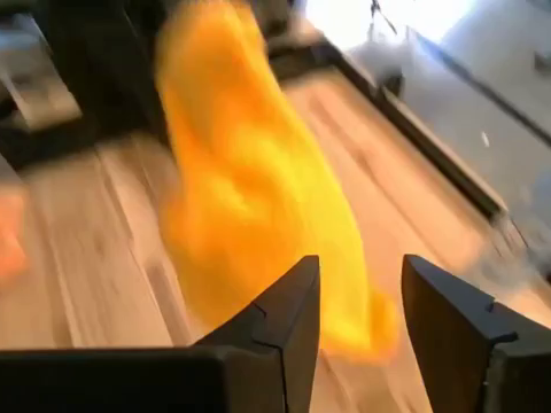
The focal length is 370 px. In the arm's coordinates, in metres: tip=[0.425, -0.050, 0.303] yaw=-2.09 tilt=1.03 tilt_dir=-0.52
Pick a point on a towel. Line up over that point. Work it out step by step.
Towel: at (261, 195)
Where the gripper would land: below the image
Gap right in the image: about -0.039 m
Gap up in the image: about 0.047 m
Image right, in the arm's axes = (cos(yaw), sin(yaw)) = (cos(-2.09), sin(-2.09)) = (-0.496, -0.868)
Image up, in the arm's axes = (-sin(yaw), cos(yaw)) = (0.868, -0.496)
Move = gap right * image right + gap up * image up = -0.039 * (-0.496, -0.868) + 0.047 * (0.868, -0.496) = (0.060, 0.011) m
New position = tip + move = (0.425, -0.050) + (0.060, 0.011) = (0.485, -0.039) m
Distance to move = sqrt(0.060^2 + 0.011^2) = 0.061 m
Lined up before moving (within 0.02 m)? 0.061 >= 0.02, so no
